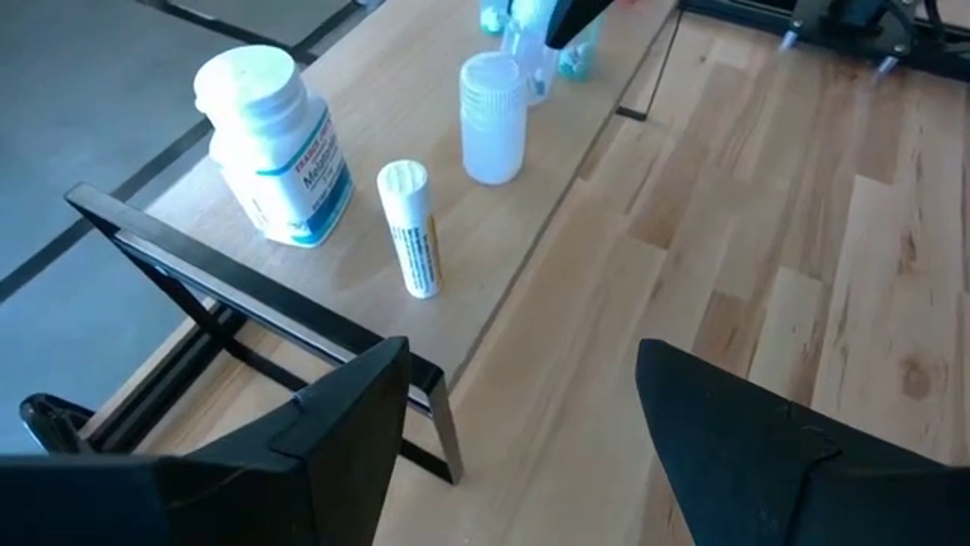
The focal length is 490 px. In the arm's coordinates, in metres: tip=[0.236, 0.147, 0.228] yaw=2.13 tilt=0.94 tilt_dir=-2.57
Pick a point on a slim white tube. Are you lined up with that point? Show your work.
Slim white tube: at (408, 226)
Where the gripper would land if lowered vertically: (513, 523)
Error right in the picture ≈ -0.040 m
Error up in the picture ≈ 0.072 m
Picture right, in the arm's axes = (cos(yaw), sin(yaw)) = (cos(2.13), sin(2.13)) = (-0.531, 0.848)
Picture up, in the arm's axes = (-sin(yaw), cos(yaw)) = (-0.848, -0.531)
Move = error right · picture right + error up · picture up = -0.040 · (-0.531, 0.848) + 0.072 · (-0.848, -0.531) = (-0.040, -0.072) m
Goal = tip + move = (0.236, 0.147) + (-0.040, -0.072) = (0.196, 0.075) m
Length of the move = √((-0.040)² + (-0.072)²) = 0.082 m
Lined up (within 0.02 m)? 0.082 ≥ 0.02, so no
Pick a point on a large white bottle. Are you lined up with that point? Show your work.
Large white bottle: at (273, 149)
Where the gripper would land if lowered vertically: (513, 523)
Error right in the picture ≈ -0.095 m
Error up in the picture ≈ 0.106 m
Picture right, in the arm's axes = (cos(yaw), sin(yaw)) = (cos(2.13), sin(2.13)) = (-0.531, 0.848)
Picture up, in the arm's axes = (-sin(yaw), cos(yaw)) = (-0.848, -0.531)
Move = error right · picture right + error up · picture up = -0.095 · (-0.531, 0.848) + 0.106 · (-0.848, -0.531) = (-0.039, -0.137) m
Goal = tip + move = (0.236, 0.147) + (-0.039, -0.137) = (0.197, 0.010) m
Length of the move = √((-0.039)² + (-0.137)²) = 0.142 m
Lined up (within 0.02 m)? 0.142 ≥ 0.02, so no
